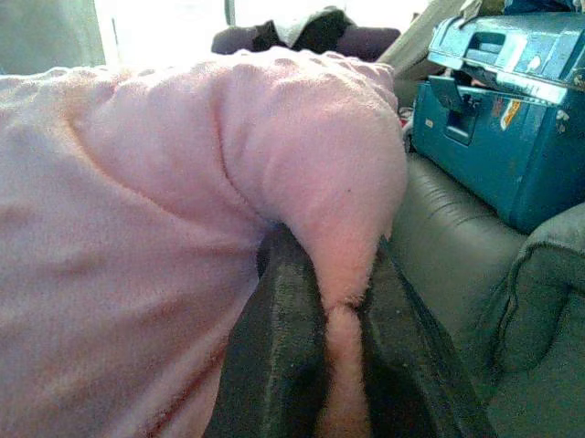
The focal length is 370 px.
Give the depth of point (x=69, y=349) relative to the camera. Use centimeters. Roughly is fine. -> The camera is 8 cm from point (x=69, y=349).
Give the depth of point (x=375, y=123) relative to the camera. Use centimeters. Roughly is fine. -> The camera is 8 cm from point (x=375, y=123).
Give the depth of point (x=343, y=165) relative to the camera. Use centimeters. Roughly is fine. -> The camera is 7 cm from point (x=343, y=165).
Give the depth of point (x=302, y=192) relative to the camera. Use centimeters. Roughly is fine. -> The camera is 8 cm from point (x=302, y=192).
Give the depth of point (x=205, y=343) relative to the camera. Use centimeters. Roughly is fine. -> The camera is 9 cm from point (x=205, y=343).
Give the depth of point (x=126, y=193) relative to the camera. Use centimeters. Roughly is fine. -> The camera is 10 cm from point (x=126, y=193).
